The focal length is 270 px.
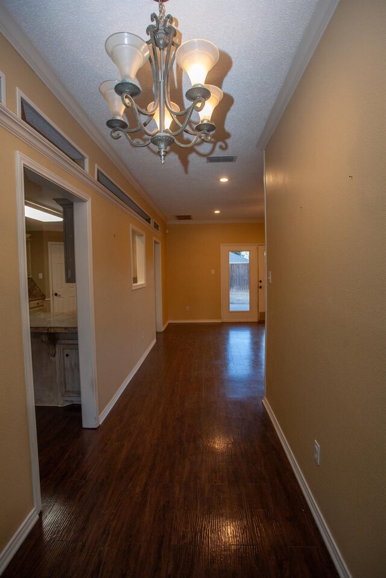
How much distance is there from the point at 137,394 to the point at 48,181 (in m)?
2.39

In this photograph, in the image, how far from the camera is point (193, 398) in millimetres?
2982

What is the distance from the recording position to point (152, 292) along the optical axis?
211 inches

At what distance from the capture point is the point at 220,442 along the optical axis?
221 centimetres

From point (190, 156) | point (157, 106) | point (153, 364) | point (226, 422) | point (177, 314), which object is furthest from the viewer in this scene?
point (177, 314)

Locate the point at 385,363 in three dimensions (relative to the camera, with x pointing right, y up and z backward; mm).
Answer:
(657, -254, -921)

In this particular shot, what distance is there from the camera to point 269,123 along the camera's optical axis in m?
2.34

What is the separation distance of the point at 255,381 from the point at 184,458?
1.62 metres

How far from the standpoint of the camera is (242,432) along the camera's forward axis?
7.73 ft

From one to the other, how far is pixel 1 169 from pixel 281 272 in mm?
1909

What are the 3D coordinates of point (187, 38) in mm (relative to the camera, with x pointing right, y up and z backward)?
(-29, 1431, -1540)

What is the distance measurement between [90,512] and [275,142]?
299cm

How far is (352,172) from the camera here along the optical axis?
1104 millimetres

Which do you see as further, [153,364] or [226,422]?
[153,364]

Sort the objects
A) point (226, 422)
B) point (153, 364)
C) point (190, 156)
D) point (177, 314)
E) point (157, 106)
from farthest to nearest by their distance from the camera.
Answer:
point (177, 314), point (153, 364), point (190, 156), point (226, 422), point (157, 106)

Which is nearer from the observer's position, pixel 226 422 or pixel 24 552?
pixel 24 552

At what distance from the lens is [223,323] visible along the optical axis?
6953mm

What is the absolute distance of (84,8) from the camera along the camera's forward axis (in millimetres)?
1330

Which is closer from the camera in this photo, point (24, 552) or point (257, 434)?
point (24, 552)

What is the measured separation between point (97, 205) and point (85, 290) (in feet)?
2.71

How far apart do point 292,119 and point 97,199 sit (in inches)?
69.1

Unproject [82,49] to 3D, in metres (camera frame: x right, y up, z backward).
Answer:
(-0.64, 1.39, -1.57)

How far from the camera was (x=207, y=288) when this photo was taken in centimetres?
714
